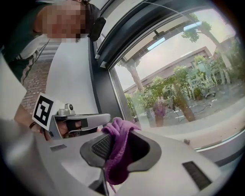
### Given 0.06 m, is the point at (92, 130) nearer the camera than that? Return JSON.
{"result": false}

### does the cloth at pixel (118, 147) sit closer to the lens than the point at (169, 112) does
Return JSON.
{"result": true}

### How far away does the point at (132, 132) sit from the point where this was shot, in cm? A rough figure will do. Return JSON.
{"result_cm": 8}

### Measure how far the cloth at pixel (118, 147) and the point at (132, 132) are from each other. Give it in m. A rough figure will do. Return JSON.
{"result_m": 0.04}

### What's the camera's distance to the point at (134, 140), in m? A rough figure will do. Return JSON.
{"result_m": 0.07}

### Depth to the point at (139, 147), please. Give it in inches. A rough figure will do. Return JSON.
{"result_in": 3}

